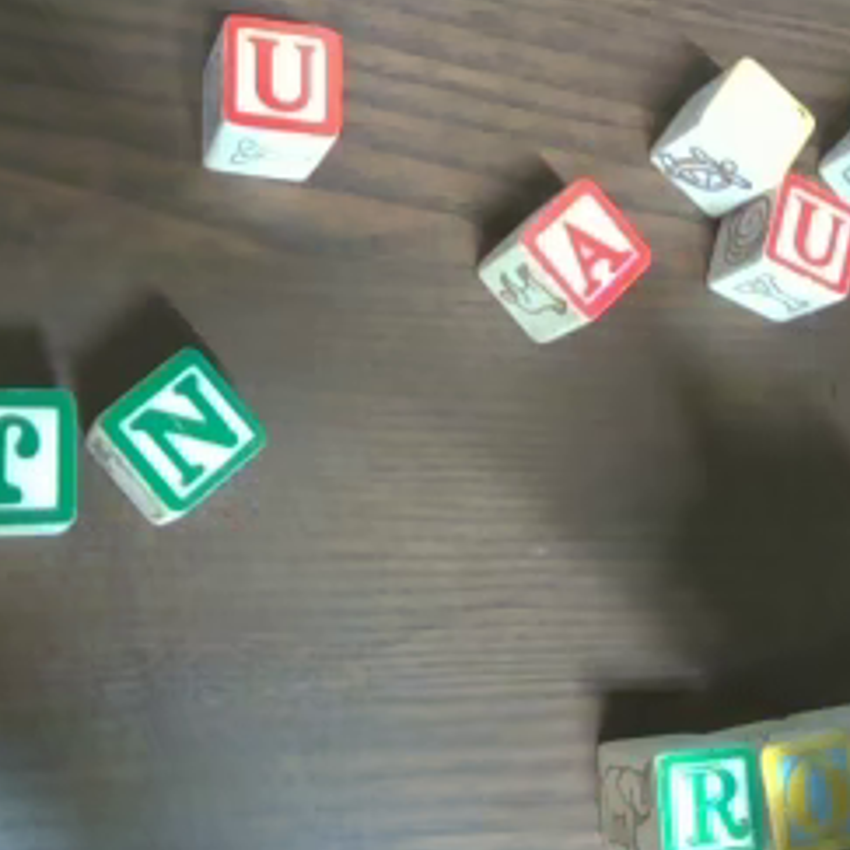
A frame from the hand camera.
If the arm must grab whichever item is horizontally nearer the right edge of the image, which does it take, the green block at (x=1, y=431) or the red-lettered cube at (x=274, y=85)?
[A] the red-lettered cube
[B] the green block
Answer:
[A] the red-lettered cube
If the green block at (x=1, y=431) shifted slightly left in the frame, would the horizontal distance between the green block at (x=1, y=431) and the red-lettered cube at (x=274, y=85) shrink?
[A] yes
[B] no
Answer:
[B] no
